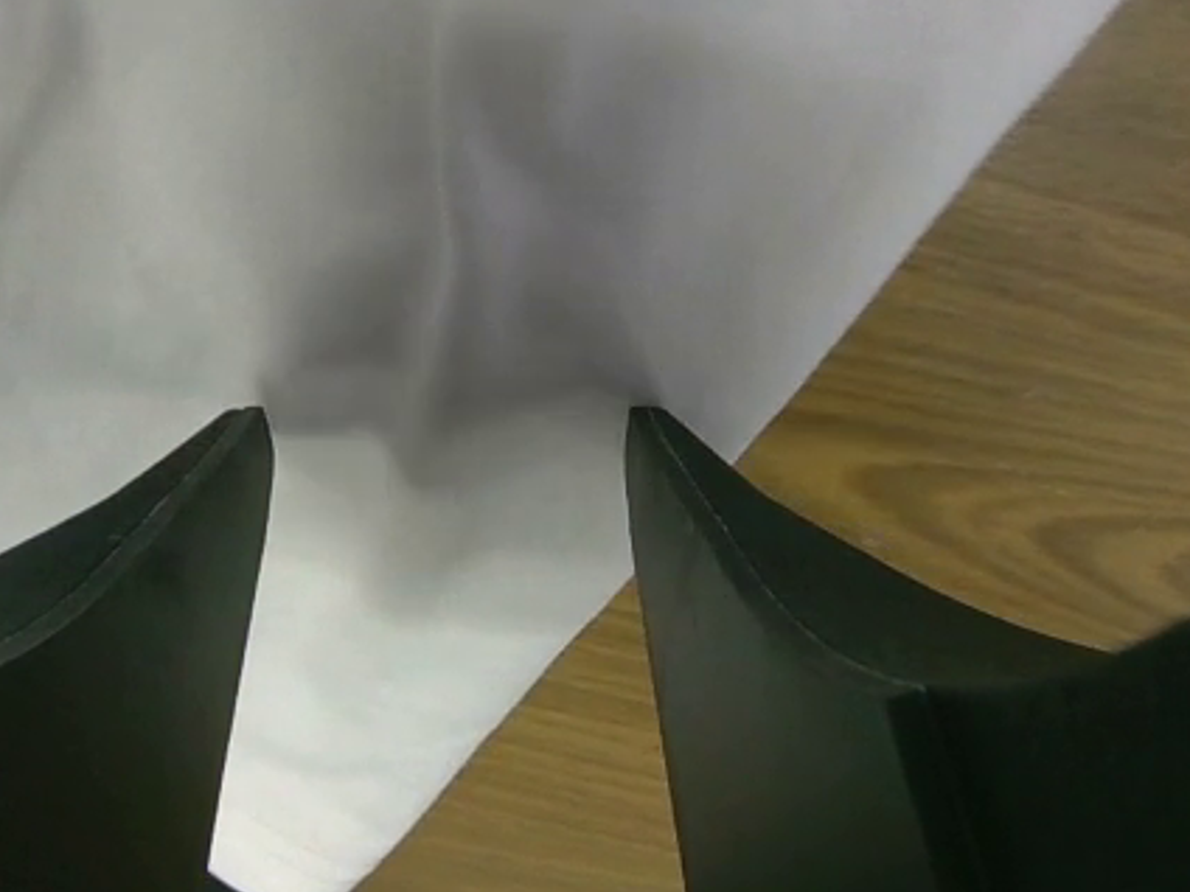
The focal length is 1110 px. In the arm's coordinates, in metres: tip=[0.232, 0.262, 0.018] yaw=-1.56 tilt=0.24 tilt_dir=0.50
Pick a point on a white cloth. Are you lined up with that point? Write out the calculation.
White cloth: pixel (453, 29)
Spot straight below the gripper: (444, 421)
Error right in the picture ≈ 0.003 m
Error up in the picture ≈ 0.058 m
Picture right, in the arm's axes = (cos(yaw), sin(yaw)) = (cos(-1.56), sin(-1.56)) = (0.011, -1.000)
Picture up, in the arm's axes = (-sin(yaw), cos(yaw)) = (1.000, 0.011)
Move = error right * picture right + error up * picture up = 0.003 * (0.011, -1.000) + 0.058 * (1.000, 0.011) = (0.058, -0.002) m
Target = tip + move = (0.232, 0.262) + (0.058, -0.002) = (0.290, 0.260) m
Length of the move = sqrt(0.058^2 + (-0.002)^2) = 0.058 m
Lined up (within 0.02 m)? 0.058 >= 0.02, so no
